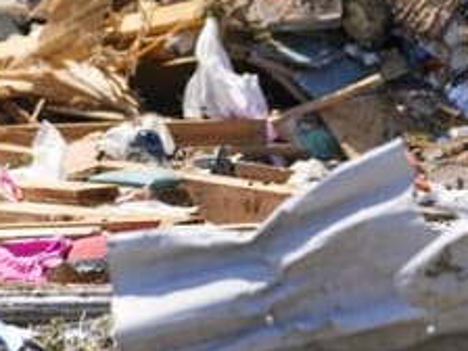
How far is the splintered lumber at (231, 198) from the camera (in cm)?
1297.8
